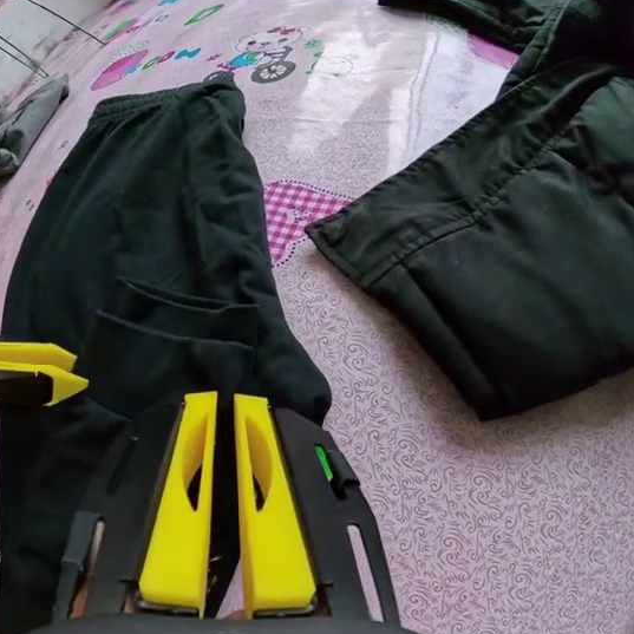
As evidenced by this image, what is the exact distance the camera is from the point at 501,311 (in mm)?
167

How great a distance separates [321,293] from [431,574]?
7.14 inches

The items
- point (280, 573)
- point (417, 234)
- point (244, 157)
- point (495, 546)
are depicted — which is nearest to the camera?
point (280, 573)

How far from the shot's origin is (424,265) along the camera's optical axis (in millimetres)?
192

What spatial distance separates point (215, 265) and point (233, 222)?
3.7 cm

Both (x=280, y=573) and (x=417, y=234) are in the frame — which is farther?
(x=417, y=234)

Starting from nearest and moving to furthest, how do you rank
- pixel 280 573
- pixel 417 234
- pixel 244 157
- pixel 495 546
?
pixel 280 573 → pixel 495 546 → pixel 417 234 → pixel 244 157

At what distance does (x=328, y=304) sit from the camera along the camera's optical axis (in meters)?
0.22

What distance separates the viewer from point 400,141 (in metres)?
0.26

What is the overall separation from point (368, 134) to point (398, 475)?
0.864ft

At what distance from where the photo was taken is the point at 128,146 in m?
0.28

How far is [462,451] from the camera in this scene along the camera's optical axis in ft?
0.57

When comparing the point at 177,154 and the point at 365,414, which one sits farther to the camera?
the point at 177,154

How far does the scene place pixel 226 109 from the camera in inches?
11.07

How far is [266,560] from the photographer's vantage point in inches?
2.19

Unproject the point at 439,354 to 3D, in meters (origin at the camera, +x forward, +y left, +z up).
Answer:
(0.179, -0.067, -0.018)

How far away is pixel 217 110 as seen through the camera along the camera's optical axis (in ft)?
0.92

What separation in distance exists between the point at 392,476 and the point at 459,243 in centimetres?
14.0

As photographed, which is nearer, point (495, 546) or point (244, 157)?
point (495, 546)

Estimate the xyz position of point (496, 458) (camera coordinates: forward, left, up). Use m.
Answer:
(0.168, -0.106, -0.072)

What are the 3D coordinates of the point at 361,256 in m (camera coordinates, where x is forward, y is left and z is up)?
(0.212, -0.029, 0.038)

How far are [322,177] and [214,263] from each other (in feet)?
0.38

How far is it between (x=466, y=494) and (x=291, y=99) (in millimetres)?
369
